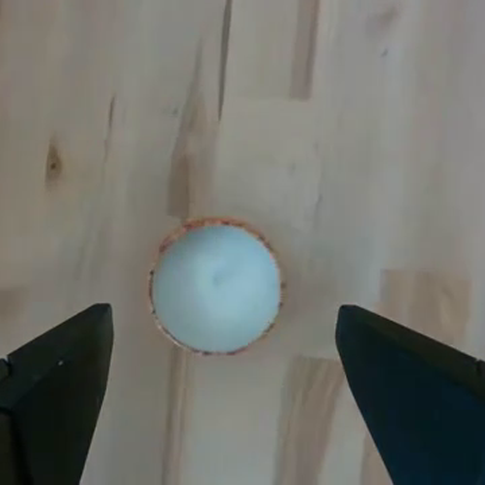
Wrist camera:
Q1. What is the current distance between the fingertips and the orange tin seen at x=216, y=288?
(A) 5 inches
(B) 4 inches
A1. A

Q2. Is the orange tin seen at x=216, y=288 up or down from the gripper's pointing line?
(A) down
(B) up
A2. A

